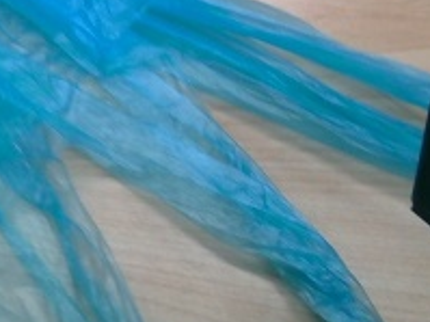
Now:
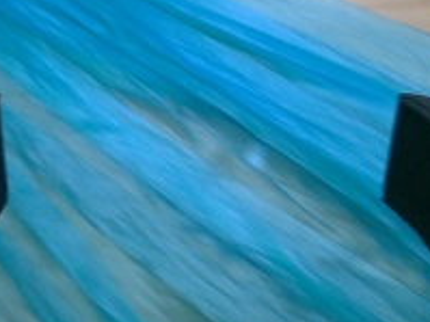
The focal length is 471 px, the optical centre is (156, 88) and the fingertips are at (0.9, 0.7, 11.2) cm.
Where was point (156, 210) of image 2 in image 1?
out of view
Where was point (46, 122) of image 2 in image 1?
out of view
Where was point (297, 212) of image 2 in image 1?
[4, 40]
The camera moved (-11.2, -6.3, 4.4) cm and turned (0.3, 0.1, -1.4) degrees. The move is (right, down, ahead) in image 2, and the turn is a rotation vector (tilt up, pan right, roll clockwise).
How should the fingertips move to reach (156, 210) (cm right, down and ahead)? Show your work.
Match in image 1: out of view, so can't triangulate
Depth ≈ 15.7 cm
Right of the camera = (x - centre x) * depth / focal length = (156 - 156) * 15.7 / 471 = 0.0 cm
Down from the camera = (y - centre y) * depth / focal length = (210 - 88) * 15.7 / 471 = 4.1 cm
From the fingertips = (right, down, depth) - fingertips = (0.0, 4.1, 15.7) - (0.9, 0.7, 11.2) = (-0.9, 3.4, 4.5) cm
Between the fingers? no
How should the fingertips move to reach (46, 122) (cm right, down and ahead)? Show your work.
Match in image 1: out of view, so can't triangulate
Depth ≈ 18.1 cm
Right of the camera = (x - centre x) * depth / focal length = (46 - 156) * 18.1 / 471 = -4.2 cm
Down from the camera = (y - centre y) * depth / focal length = (122 - 88) * 18.1 / 471 = 1.3 cm
From the fingertips = (right, down, depth) - fingertips = (-4.2, 1.3, 18.1) - (0.9, 0.7, 11.2) = (-5.1, 0.6, 6.9) cm
Between the fingers? no
